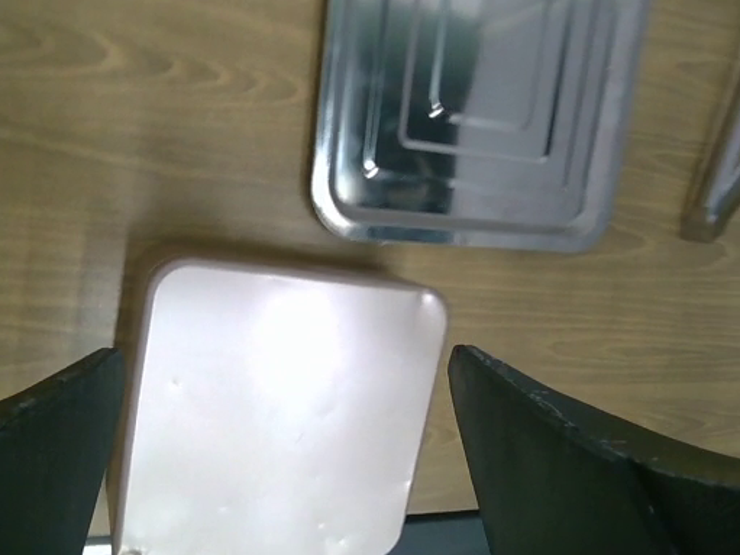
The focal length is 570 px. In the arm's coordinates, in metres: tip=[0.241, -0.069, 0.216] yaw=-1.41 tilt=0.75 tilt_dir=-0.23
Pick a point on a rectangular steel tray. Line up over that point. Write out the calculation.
Rectangular steel tray: pixel (481, 70)
Where the gripper would land: (188, 268)
Error right in the picture ≈ 0.216 m
Error up in the picture ≈ 0.114 m
Picture right, in the arm's axes = (cos(yaw), sin(yaw)) = (cos(-1.41), sin(-1.41)) = (0.160, -0.987)
Picture up, in the arm's axes = (-sin(yaw), cos(yaw)) = (0.987, 0.160)
Move = error right × picture right + error up × picture up = 0.216 × (0.160, -0.987) + 0.114 × (0.987, 0.160) = (0.147, -0.195) m
Target = tip + move = (0.241, -0.069) + (0.147, -0.195) = (0.388, -0.264) m
Length of the move = √(0.147² + (-0.195)²) = 0.244 m
Lined up to begin with (within 0.02 m)? 0.244 ≥ 0.02, so no
